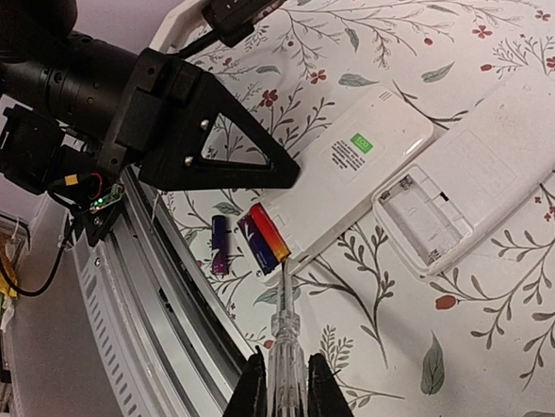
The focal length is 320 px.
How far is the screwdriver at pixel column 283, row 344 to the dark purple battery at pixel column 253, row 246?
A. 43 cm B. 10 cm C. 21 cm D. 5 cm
B
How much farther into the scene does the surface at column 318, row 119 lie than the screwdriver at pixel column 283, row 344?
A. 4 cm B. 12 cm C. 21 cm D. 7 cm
B
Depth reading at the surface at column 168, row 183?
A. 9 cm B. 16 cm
B
